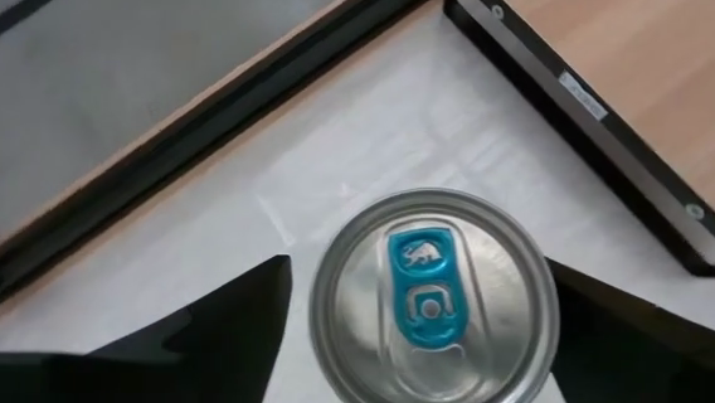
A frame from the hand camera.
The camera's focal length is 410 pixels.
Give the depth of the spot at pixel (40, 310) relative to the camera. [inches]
9.1 in
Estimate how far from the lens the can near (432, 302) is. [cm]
8.1 cm
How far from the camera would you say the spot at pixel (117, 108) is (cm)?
113.6 cm
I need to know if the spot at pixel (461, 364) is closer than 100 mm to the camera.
Yep
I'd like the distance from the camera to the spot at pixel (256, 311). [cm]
8.2 cm
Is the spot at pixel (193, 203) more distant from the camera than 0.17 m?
Yep
